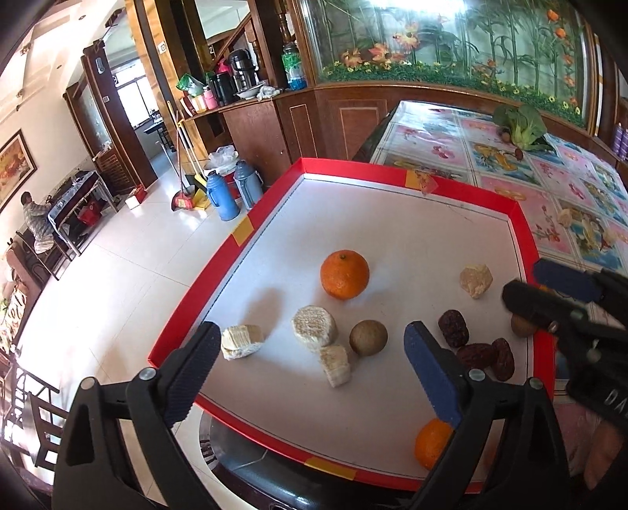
**i wonder if the round brown fruit @ (369, 335) is wider than 4 cm**
nope

